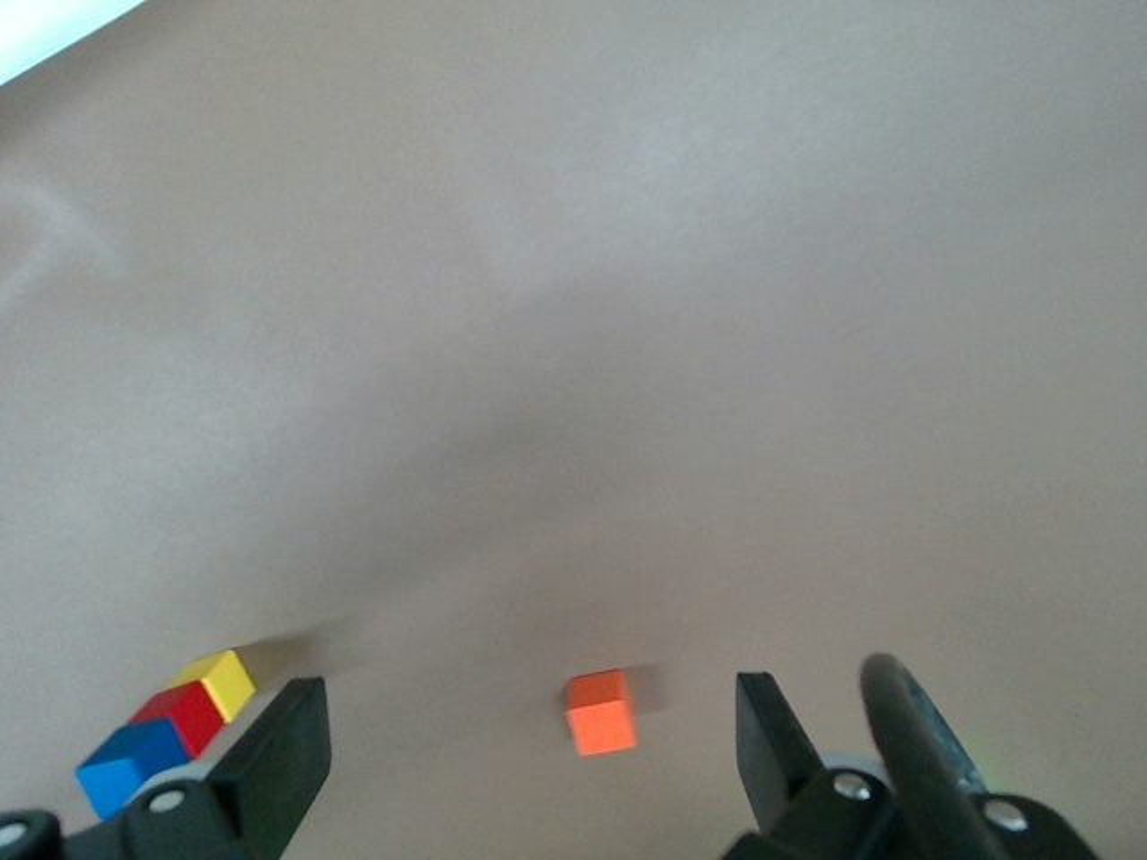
Is the orange-red cube near column 599, row 708 small enough across to fit a 100mm opening?
A. No
B. Yes
=> B
How far into the scene is the blue block near column 140, row 751, counting from the camera?
A. 268mm
B. 529mm
C. 135mm
D. 69mm
=> B
